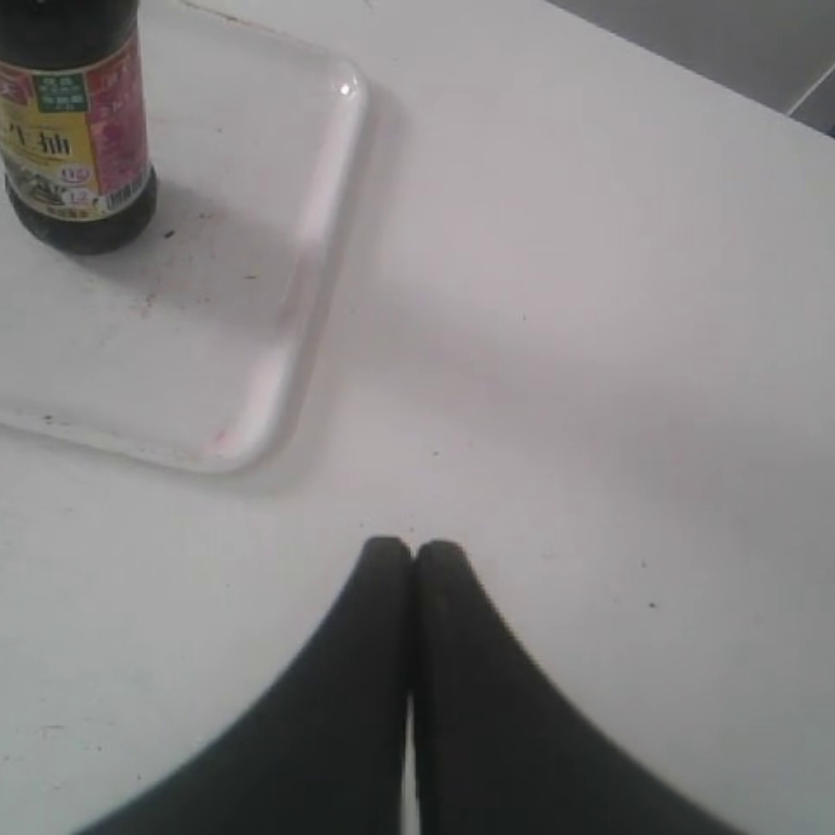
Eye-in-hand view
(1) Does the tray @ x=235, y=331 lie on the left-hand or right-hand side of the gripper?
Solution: It's left for the tray @ x=235, y=331.
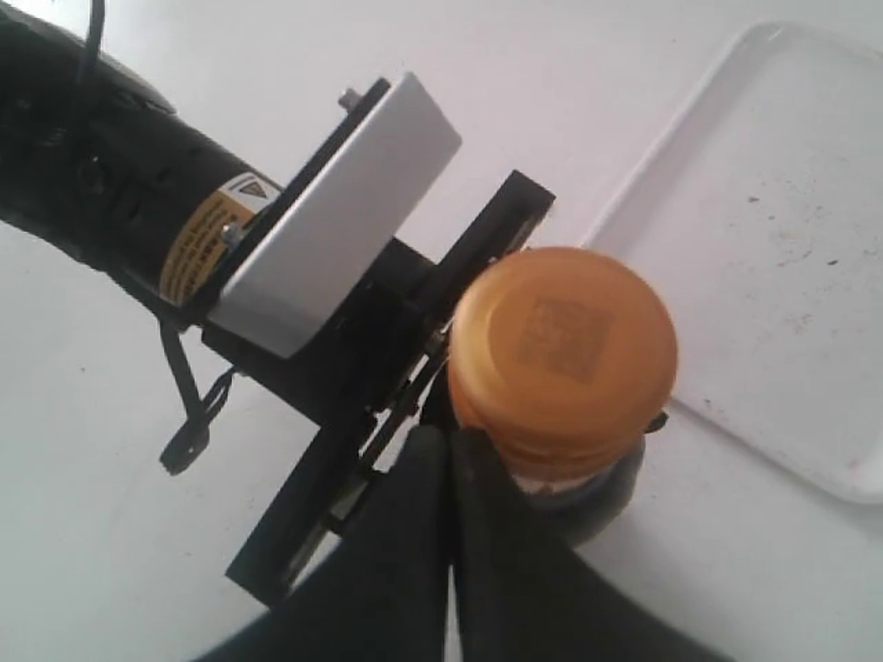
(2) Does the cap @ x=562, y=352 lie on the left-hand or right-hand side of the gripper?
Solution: It's right for the cap @ x=562, y=352.
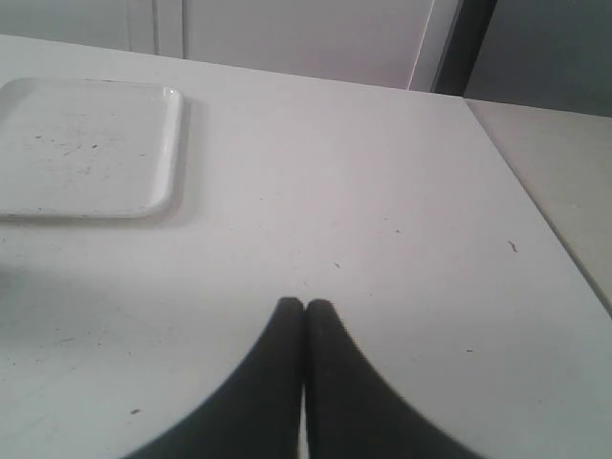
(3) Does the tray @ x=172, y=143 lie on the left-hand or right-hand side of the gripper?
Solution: It's left for the tray @ x=172, y=143.
